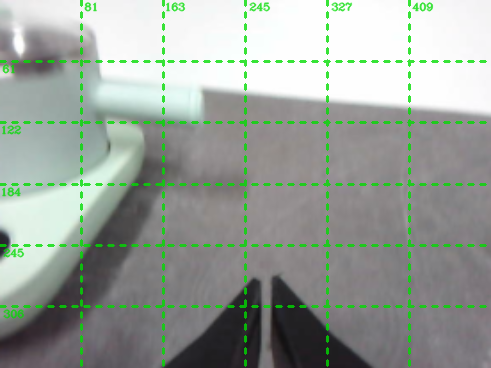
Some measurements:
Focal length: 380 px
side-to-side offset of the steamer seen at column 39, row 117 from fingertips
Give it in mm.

Left: 150 millimeters

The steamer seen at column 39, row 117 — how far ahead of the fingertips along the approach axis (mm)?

151 millimeters

